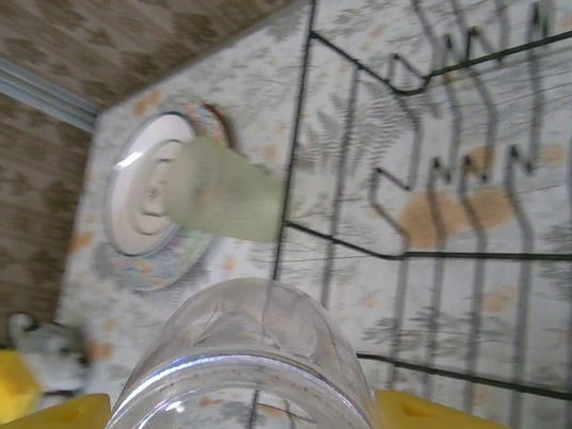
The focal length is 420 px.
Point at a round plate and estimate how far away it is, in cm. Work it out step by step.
Position in the image: (139, 228)
Opposite edges: (135, 255), (159, 115)
Apparent size = √((159 − 135)² + (255 − 115)²) = 142 px
Physical size ≈ 19.5 cm
Depth = focal length × physical size / apparent size = 420 × 19.5 / 142 = 57.7 cm
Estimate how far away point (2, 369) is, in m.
0.243
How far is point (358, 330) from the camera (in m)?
0.345
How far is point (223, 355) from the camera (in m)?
0.076
